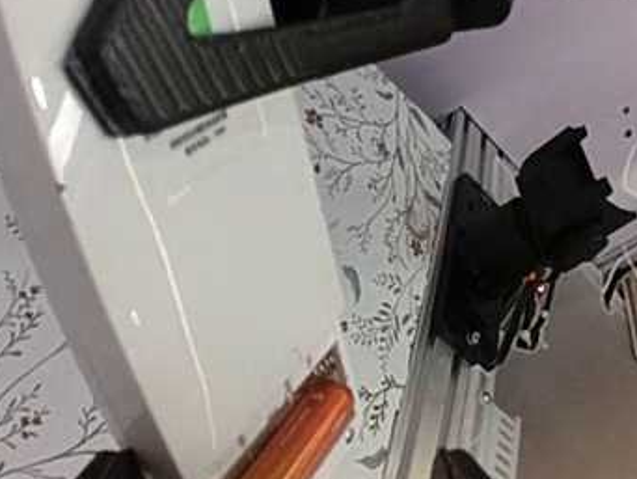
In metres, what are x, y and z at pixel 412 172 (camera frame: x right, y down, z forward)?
(0.082, -0.058, 0.550)

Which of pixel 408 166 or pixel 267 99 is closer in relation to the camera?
pixel 267 99

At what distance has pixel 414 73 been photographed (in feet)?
2.241

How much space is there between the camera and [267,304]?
108 millimetres

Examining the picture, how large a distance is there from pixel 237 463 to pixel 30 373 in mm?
184

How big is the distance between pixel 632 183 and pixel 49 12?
1.373 ft

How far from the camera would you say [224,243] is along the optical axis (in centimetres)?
9.8

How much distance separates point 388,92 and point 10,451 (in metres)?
0.469

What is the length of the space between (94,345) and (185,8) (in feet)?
0.157

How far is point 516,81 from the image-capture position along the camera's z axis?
66.8 centimetres

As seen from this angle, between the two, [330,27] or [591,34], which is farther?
[591,34]

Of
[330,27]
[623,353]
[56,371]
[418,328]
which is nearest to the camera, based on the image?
[330,27]

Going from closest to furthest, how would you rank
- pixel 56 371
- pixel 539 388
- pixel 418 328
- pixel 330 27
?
pixel 330 27 → pixel 56 371 → pixel 418 328 → pixel 539 388

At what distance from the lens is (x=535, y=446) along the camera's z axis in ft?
1.588

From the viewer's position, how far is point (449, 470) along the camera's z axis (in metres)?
0.091

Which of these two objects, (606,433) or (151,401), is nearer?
(151,401)

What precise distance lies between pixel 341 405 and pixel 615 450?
56.3cm

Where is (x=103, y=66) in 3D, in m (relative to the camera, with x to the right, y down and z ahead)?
(-0.025, -0.020, 0.070)

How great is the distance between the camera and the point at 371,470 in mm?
360

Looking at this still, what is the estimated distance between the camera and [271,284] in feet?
0.358

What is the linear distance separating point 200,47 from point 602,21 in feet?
2.108

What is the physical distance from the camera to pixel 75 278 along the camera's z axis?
3.11 inches

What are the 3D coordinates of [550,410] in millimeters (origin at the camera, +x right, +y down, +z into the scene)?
(203, 154, 524)
